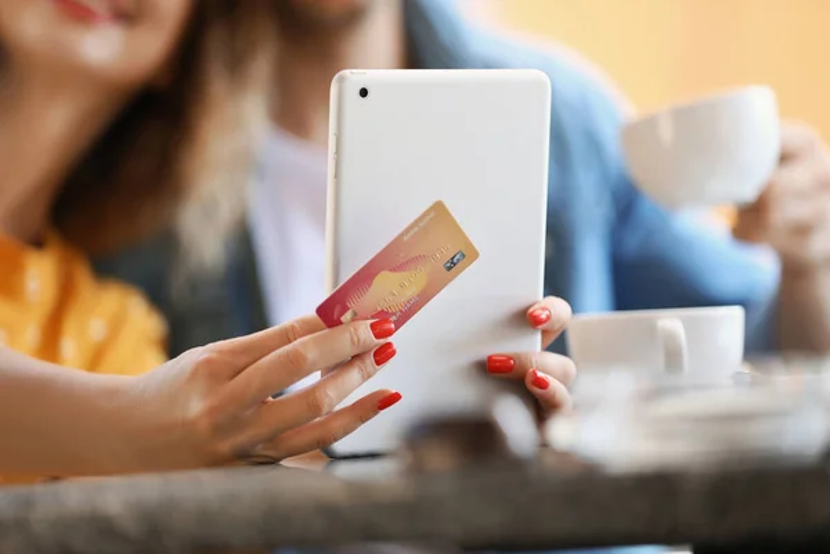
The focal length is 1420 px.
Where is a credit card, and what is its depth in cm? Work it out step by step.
Location: (404, 272)
Endpoints: (327, 326), (462, 230)
Span in the image = √((462 − 327)² + (326 − 230)²) = 166 px
Real span ≈ 8.4 cm
Depth = focal length × real span ÷ span in the image = 1420 × 8.4 ÷ 166 = 71.9 cm
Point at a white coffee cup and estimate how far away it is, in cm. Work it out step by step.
Location: (660, 341)
Endpoints: (567, 341), (743, 341)
Span in the image = 743 − 567 = 176 px
Real span ≈ 9.6 cm
Depth = focal length × real span ÷ span in the image = 1420 × 9.6 ÷ 176 = 77.5 cm
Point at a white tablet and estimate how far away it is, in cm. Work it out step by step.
Location: (482, 194)
Endpoints: (440, 413), (443, 72)
Span in the image = √((443 − 440)² + (413 − 72)²) = 341 px
Real span ≈ 18.2 cm
Depth = focal length × real span ÷ span in the image = 1420 × 18.2 ÷ 341 = 75.8 cm
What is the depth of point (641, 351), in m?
0.78
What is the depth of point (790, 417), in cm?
49.3
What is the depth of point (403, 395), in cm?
75.9
